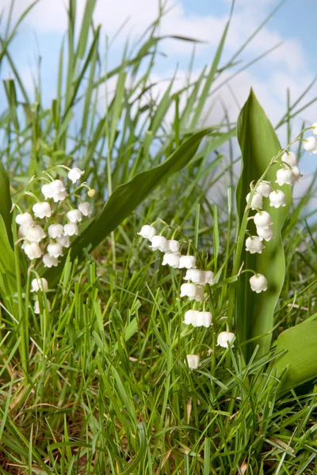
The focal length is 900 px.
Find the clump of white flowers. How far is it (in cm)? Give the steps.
Position in the image: (53, 219)
Endpoints: (32, 259), (77, 169)
Span in the image = √((77 − 32)² + (259 − 169)²) = 101 px
Physical span ≈ 5.1 cm
Distance = focal length × physical span / span in the image = 900 × 5.1 / 101 = 45.4 cm
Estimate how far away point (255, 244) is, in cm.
41.5
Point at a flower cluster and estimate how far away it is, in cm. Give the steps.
Position in the image: (189, 286)
Endpoints: (152, 226), (223, 347)
Span in the image = √((223 − 152)² + (347 − 226)²) = 140 px
Physical span ≈ 6.4 cm
Distance = focal length × physical span / span in the image = 900 × 6.4 / 140 = 41.1 cm
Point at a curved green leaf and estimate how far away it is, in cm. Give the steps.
Position in the image: (273, 253)
Endpoints: (251, 89), (258, 355)
Span in the image = √((258 − 251)² + (355 − 89)²) = 266 px
Physical span ≈ 13.3 cm
Distance = focal length × physical span / span in the image = 900 × 13.3 / 266 = 45.0 cm
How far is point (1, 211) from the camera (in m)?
0.473
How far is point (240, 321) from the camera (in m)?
0.445
